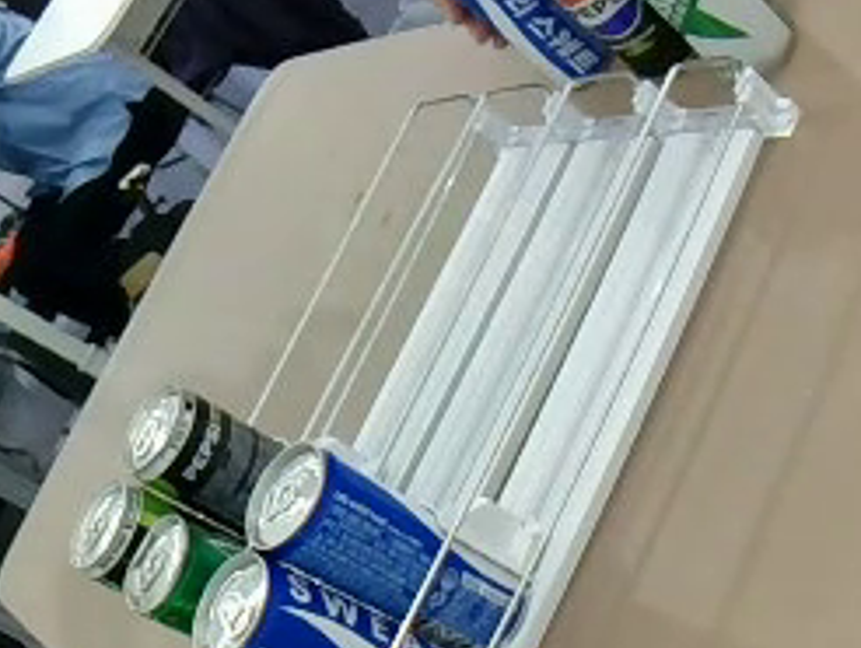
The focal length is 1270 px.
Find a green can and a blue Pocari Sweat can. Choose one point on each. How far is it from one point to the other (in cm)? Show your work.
Green can: at (176, 558), depth ≈ 60.4 cm
Blue Pocari Sweat can: at (323, 516), depth ≈ 53.2 cm
Offset across the image ≈ 7.1 cm
Depth offset = 60.4 - 53.2 = 7.2 cm
Total distance = sqrt(offset across the image^2 + depth offset^2) = sqrt(7.1^2 + 7.2^2) = 10.1 cm
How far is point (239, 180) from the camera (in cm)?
116.7
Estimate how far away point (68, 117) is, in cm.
280.0
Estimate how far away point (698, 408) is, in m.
0.574
